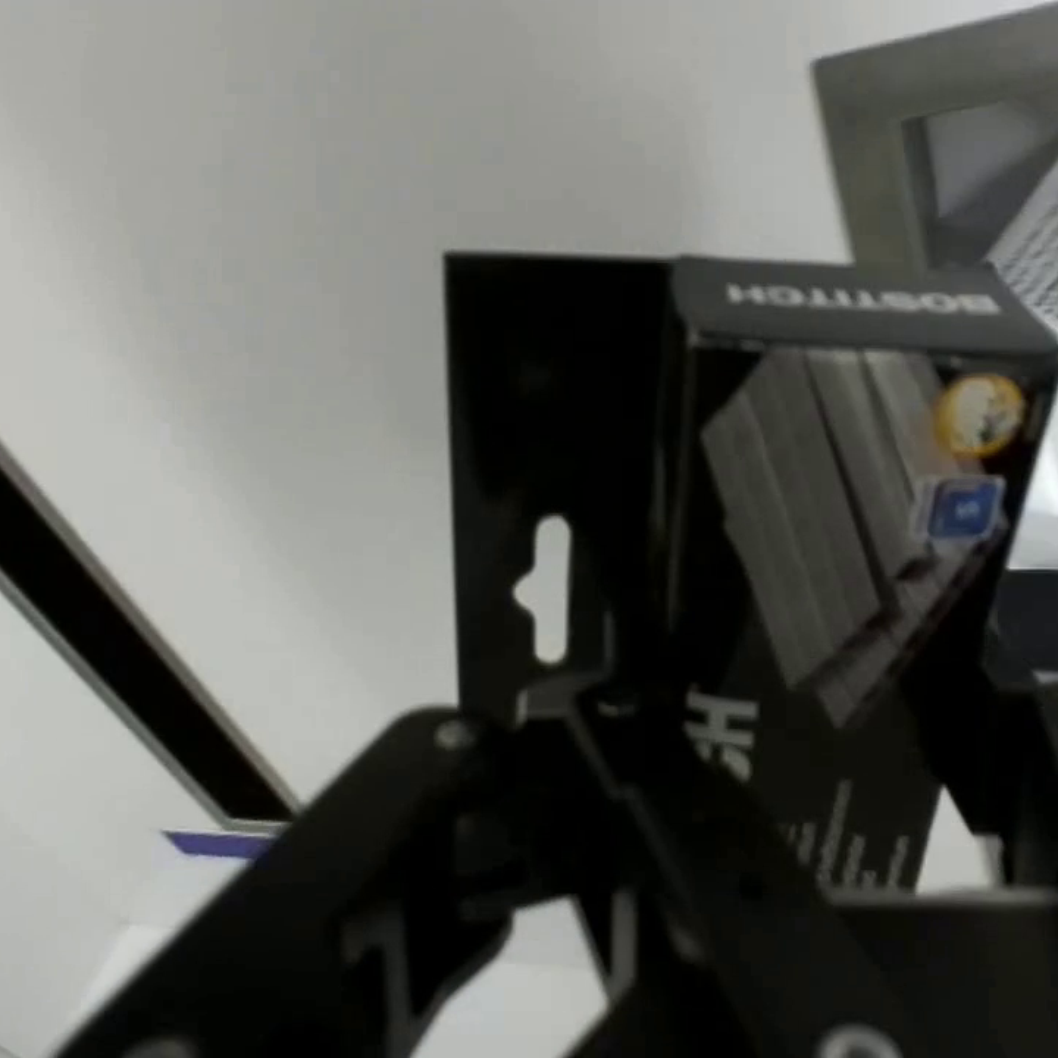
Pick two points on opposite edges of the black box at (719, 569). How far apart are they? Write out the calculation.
True span ~ 8.0 cm
Edges: (455, 559), (994, 581)
Apparent span = sqrt((994 - 455)**2 + (581 - 559)**2) = 539 px
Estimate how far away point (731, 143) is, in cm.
26.3
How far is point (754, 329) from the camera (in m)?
0.119
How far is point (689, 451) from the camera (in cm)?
12.4
